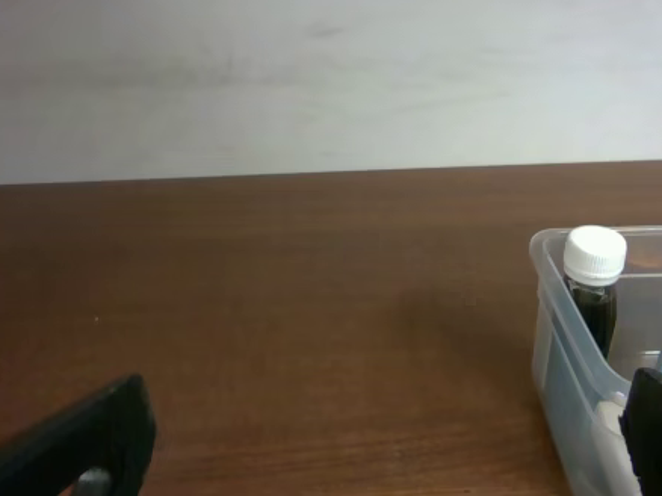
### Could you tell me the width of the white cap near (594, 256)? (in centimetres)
2.9 centimetres

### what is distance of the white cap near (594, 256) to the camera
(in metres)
0.251 metres

